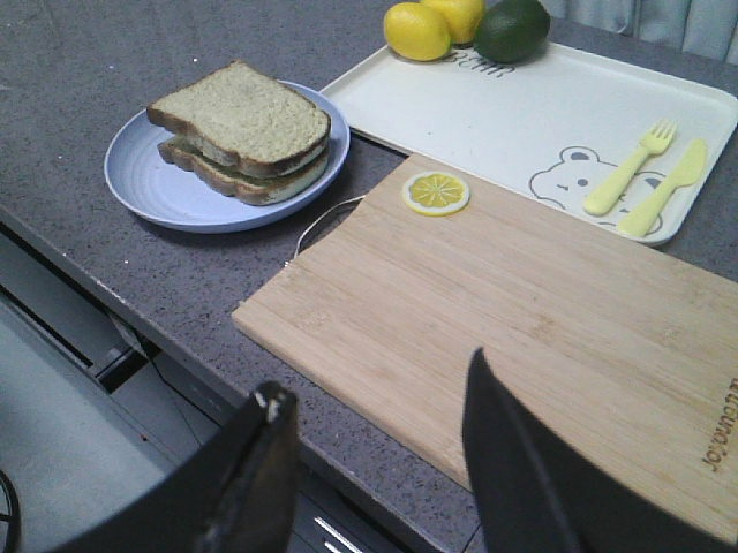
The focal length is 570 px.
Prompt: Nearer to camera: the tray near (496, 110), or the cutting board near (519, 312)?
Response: the cutting board

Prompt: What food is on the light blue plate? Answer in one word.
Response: Sandwich

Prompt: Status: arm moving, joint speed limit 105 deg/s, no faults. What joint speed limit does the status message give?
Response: The joint speed limit is 105 deg/s.

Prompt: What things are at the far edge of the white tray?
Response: There are two yellow lemons and a dark green avocado.

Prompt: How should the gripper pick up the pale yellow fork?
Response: Grip it gently across the middle of its handle and lift it straight up.

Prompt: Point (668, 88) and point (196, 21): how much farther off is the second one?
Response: 16.9 cm

